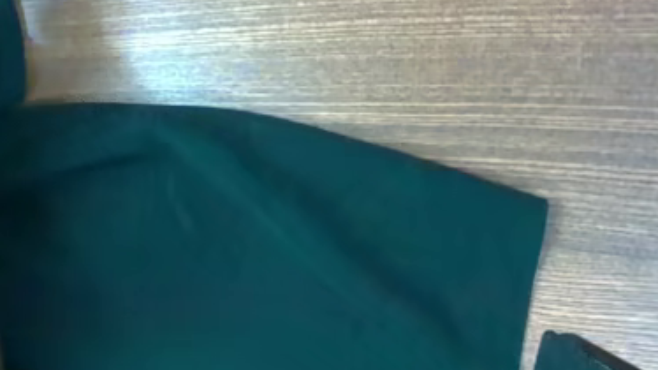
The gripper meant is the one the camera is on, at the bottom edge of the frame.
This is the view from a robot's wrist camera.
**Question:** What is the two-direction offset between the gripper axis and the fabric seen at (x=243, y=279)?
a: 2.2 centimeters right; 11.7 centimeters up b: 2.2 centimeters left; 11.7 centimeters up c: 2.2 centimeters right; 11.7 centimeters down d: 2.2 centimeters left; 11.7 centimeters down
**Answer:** d

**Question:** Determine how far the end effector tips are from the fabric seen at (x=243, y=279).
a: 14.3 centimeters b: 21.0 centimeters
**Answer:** b

